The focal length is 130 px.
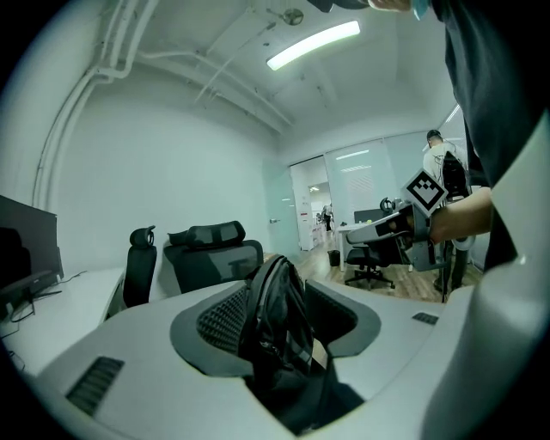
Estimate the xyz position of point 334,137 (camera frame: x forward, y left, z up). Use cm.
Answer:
(267.6, -143.6, 195.5)

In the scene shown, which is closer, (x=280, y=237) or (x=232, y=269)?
(x=232, y=269)

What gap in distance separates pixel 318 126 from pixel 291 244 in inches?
124.44

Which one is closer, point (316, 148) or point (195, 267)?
point (195, 267)

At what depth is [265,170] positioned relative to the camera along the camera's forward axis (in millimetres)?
2931

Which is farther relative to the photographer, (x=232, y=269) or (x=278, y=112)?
(x=278, y=112)

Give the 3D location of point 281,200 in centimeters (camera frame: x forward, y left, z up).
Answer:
(321.1, -16.1, 45.9)

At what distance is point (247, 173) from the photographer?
247.5cm

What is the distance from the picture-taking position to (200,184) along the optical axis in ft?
5.639

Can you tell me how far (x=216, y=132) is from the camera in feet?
6.484

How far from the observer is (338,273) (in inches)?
85.67

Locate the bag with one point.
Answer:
(276, 318)

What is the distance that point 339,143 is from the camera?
2629mm

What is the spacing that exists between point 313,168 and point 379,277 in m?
3.105

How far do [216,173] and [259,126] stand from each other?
6.640 feet

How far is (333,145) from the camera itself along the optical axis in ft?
8.951

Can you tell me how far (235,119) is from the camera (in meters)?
2.359

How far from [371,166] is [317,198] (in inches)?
80.77
